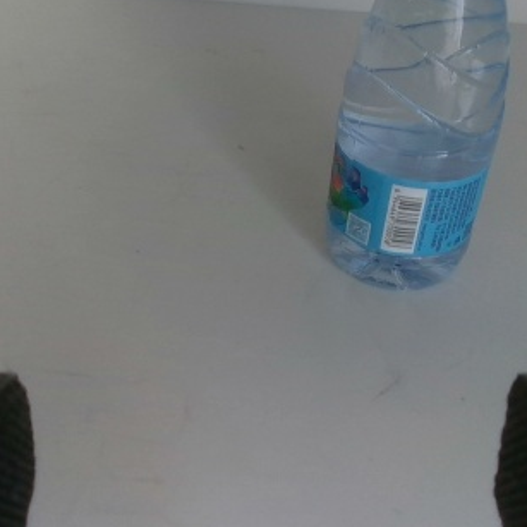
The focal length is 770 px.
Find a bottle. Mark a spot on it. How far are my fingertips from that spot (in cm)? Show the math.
Where the fingertips would meet: at (266, 431), depth: about 11.9 cm
Bottle: at (423, 105), depth: about 28.5 cm
Ahead = object depth - fingertip depth = 28.5 - 11.9 = 16.6 cm
Right of the fingertips: about 6.8 cm
Down from the fingertips: about -7.5 cm
Total distance = sqrt(ahead^2 + right^2 + down^2) = sqrt(16.6^2 + 6.8^2 + (-7.5)^2) = 19.4 cm
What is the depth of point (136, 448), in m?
0.271
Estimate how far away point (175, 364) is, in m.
0.304
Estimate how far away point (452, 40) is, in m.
0.273
